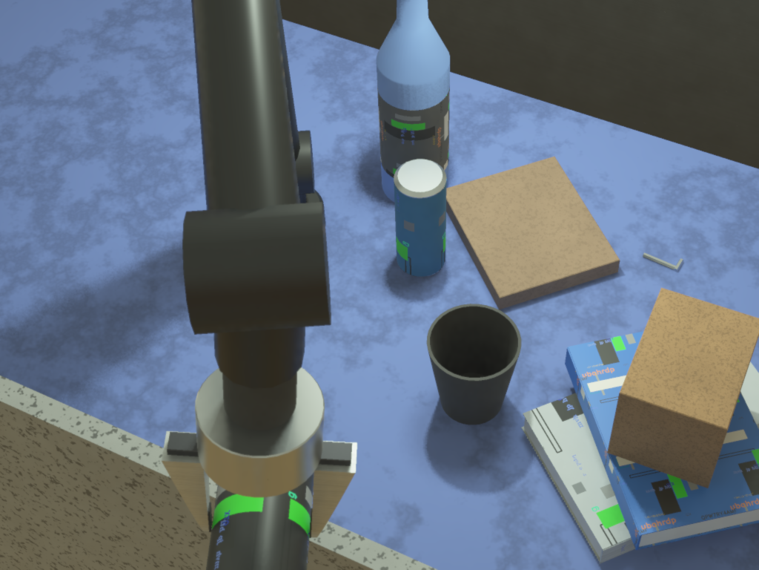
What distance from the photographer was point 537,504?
1.215m

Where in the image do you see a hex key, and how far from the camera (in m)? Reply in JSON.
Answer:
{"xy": [664, 263], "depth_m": 1.385}

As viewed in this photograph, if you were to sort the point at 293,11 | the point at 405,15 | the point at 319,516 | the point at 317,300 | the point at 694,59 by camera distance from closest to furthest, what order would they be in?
the point at 317,300 → the point at 319,516 → the point at 405,15 → the point at 694,59 → the point at 293,11

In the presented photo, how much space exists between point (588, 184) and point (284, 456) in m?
0.800

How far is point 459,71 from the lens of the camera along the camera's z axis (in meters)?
2.039

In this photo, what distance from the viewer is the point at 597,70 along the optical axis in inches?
74.98

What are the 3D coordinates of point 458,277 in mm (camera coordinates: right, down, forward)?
(85, -8, 1388)

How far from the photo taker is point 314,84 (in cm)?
158.1

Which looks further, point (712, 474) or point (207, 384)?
point (712, 474)

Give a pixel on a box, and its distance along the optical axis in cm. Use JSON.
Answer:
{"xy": [529, 232], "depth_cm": 139.5}

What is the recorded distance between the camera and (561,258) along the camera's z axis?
4.498 feet

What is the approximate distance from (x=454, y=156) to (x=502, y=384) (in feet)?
1.226

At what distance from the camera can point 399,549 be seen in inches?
46.90

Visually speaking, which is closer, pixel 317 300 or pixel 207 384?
pixel 317 300

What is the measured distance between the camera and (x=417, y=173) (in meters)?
1.301

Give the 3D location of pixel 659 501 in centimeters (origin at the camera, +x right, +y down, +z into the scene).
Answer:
(24.9, 19.2, 115.2)

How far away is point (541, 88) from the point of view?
1.984 metres

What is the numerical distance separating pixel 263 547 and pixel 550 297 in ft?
2.018

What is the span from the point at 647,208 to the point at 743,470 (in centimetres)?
37.2
